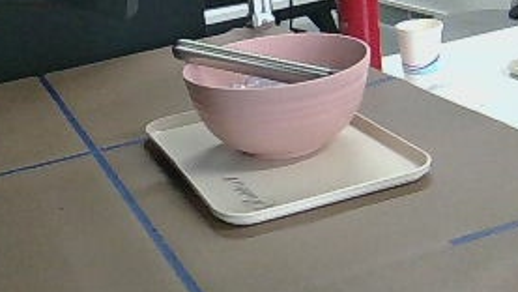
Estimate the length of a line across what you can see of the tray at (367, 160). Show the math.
Physical span ≈ 25.7 cm
Edge pixels: (175, 166), (422, 174)
Apparent span = sqrt((422 - 175)^2 + (174 - 166)^2) = 247 px
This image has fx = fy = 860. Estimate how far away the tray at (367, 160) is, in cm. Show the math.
Distance = focal length * physical span / apparent span = 860 * 25.7 / 247 = 89.5 cm
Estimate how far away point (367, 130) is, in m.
0.93
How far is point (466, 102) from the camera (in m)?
1.27
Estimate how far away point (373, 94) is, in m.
1.06
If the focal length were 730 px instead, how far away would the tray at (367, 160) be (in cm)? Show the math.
Distance = focal length * physical span / apparent span = 730 * 25.7 / 247 = 76.0 cm
